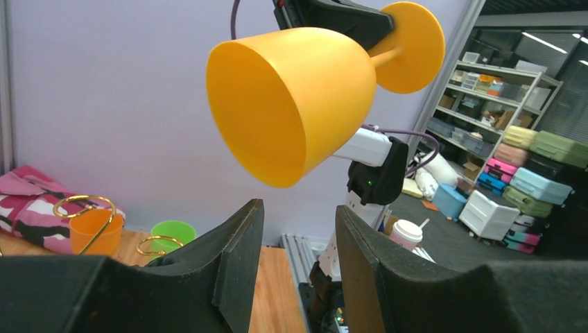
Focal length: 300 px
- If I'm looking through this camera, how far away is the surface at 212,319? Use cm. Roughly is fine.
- 7cm
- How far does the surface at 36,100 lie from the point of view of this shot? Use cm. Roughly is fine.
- 67cm
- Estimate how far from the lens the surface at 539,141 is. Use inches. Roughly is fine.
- 132in
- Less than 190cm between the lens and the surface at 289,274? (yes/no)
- yes
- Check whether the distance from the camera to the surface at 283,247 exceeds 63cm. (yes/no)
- yes
